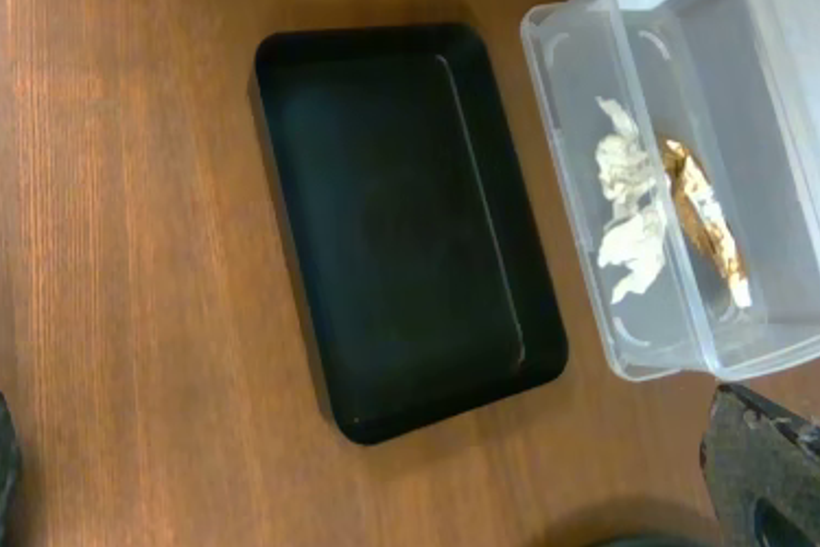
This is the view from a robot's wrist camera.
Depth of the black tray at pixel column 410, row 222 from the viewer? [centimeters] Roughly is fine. 53 centimeters
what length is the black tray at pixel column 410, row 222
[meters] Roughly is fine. 0.28 meters
